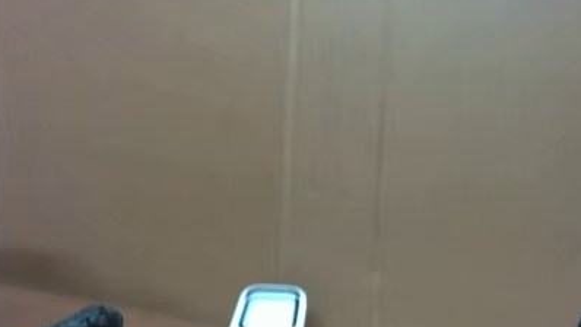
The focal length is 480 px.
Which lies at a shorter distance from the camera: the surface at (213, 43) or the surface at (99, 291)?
surface at (213, 43)

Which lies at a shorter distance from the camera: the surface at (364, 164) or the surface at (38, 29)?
surface at (364, 164)

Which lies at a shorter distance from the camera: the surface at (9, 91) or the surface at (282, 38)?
surface at (282, 38)

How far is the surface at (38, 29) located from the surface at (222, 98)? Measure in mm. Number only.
406

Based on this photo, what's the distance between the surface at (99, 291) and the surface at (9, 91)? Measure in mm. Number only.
410

